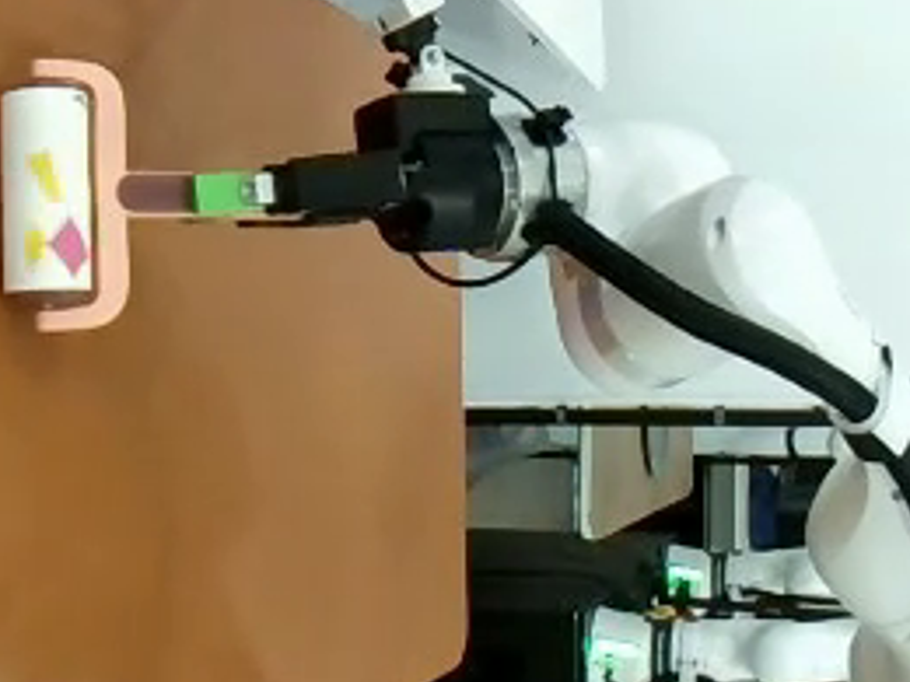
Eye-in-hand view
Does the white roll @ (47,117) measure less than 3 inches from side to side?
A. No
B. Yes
B
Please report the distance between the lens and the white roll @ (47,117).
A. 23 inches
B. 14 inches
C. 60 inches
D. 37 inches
A
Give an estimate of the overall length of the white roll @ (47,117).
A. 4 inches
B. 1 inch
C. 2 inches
A
